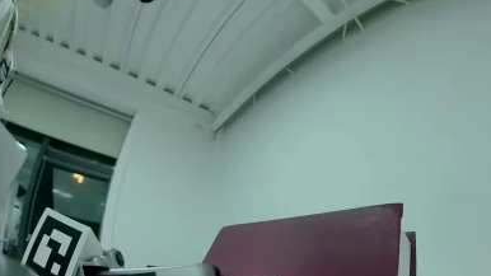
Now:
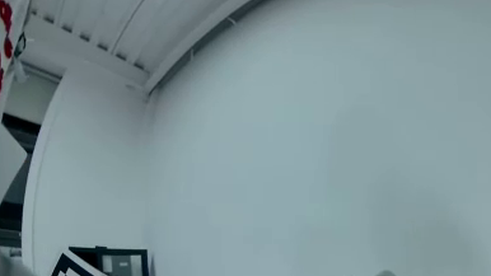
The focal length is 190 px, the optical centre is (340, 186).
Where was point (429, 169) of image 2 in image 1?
[477, 223]
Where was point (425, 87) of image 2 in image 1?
[475, 154]
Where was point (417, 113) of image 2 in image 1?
[469, 177]
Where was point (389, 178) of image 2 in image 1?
[447, 229]
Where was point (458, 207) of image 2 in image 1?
out of view
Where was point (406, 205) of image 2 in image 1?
[459, 250]
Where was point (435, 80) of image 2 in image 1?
[483, 148]
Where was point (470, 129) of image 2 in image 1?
out of view
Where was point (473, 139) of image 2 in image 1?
out of view
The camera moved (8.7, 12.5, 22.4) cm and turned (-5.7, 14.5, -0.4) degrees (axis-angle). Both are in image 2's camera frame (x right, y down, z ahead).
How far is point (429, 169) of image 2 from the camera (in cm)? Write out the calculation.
Match in image 1: (477, 223)
Lens distortion: too large to triangulate
Depth by eye ≈ 52.5 cm
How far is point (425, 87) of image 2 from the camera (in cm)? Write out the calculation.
Match in image 1: (475, 154)
Lens distortion: too large to triangulate
Depth by eye ≈ 55.3 cm
